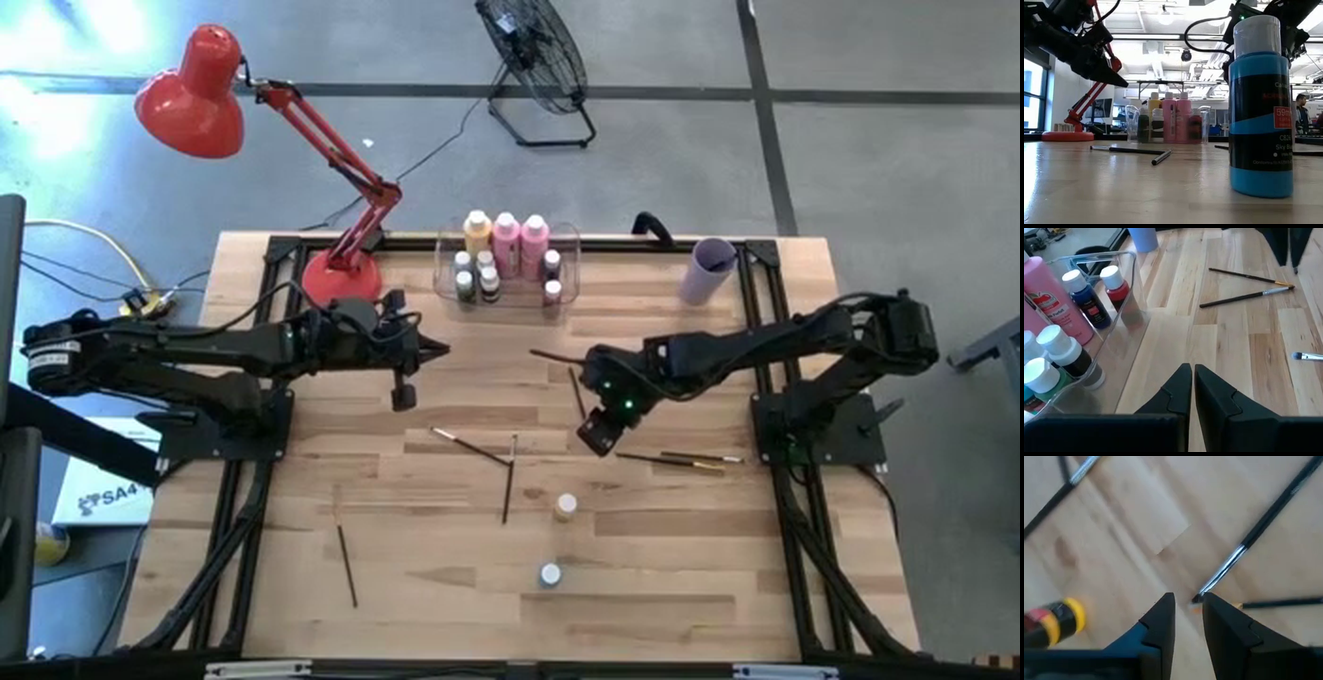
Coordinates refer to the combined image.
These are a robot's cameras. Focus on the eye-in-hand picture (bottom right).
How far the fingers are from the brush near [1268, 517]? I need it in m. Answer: 0.068m
